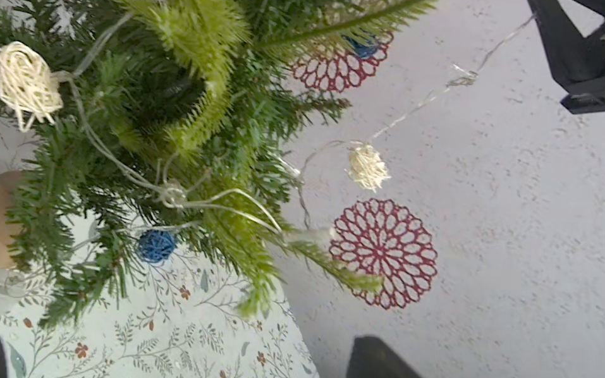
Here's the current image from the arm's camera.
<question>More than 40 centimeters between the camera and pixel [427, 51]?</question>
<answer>yes</answer>
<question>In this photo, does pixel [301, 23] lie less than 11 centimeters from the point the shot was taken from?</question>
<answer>no</answer>
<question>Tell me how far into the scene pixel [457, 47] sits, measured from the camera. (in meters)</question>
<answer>0.757 meters</answer>
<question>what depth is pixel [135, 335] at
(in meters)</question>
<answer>0.459 meters</answer>
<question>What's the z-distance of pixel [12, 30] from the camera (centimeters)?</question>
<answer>22.8 centimeters</answer>
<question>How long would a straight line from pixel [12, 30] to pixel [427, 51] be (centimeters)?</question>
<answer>68.0 centimeters</answer>
